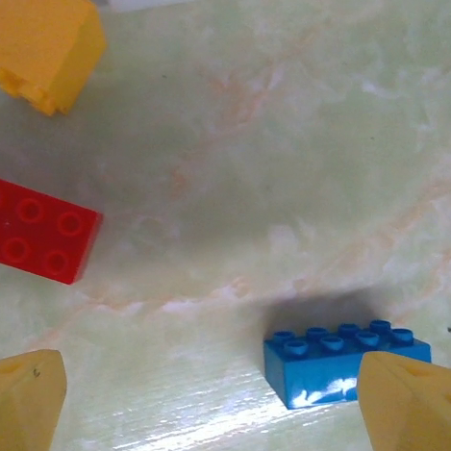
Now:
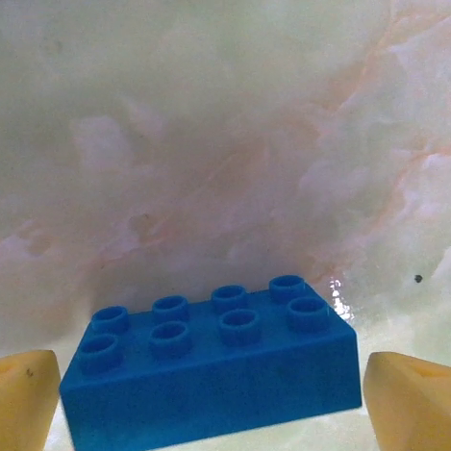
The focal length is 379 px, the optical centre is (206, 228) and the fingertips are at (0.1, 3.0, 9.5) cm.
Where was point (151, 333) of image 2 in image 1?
[322, 340]
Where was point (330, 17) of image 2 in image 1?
[400, 184]
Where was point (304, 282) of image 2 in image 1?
[389, 323]
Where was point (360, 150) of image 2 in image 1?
[415, 252]
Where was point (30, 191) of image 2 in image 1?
[242, 262]
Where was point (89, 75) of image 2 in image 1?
[281, 203]
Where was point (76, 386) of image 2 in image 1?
[291, 363]
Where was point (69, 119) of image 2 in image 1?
[268, 225]
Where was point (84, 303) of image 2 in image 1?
[262, 328]
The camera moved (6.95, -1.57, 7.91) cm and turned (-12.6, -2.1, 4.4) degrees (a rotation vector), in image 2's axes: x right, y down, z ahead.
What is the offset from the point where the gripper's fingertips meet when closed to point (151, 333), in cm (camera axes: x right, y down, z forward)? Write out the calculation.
In image 1: (322, 340)
Lens distortion: small
Corrected for the turn = (322, 340) rotated by (12.6, 2.1, -4.4) degrees = (338, 245)
Shift in x = 338 - 151 = 187 px
Pixels from centre = 338 - 206 = 132 px
Depth = (focal length × move right - pixels from centre × move ahead) / shift = (379 × 6.95 - 132 × 7.91) / 187 = (2634.05 - 1044.12) / 187 = 1589.93 / 187 = 8.5 cm
Right of the camera = (x - centre x) × depth / focal length = (151 - 206) × 8.5 / 379 = -1.2 cm
Down from the camera = (y - centre y) × depth / focal length = (333 - 228) × 8.5 / 379 = 2.4 cm
From the fingertips = (right, down, depth) - fingertips = (-1.2, 2.4, 8.5) - (0.1, 3.0, 9.5) = (-1.3, -0.6, -1.0) cm
Is that point where the fingertips would close? maybe
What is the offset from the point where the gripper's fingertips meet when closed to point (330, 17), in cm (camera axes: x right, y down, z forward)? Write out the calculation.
In image 1: (400, 184)
Lens distortion: small
Corrected for the turn = (400, 184) rotated by (12.6, 2.1, -4.4) degrees = (422, 77)
Shift in x = 422 - 330 = 92 px
Pixels from centre = 422 - 206 = 216 px
Depth = (focal length × move right - pixels from centre × move ahead) / shift = (379 × 6.95 - 216 × 7.91) / 92 = (2634.05 - 1708.56) / 92 = 925.49 / 92 = 10.1 cm
Right of the camera = (x - centre x) × depth / focal length = (330 - 206) × 10.1 / 379 = 3.3 cm
Down from the camera = (y - centre y) × depth / focal length = (17 - 228) × 10.1 / 379 = -5.6 cm
From the fingertips = (right, down, depth) - fingertips = (3.3, -5.6, 10.1) - (0.1, 3.0, 9.5) = (3.2, -8.6, 0.6) cm
Is that point where the fingertips would close? no
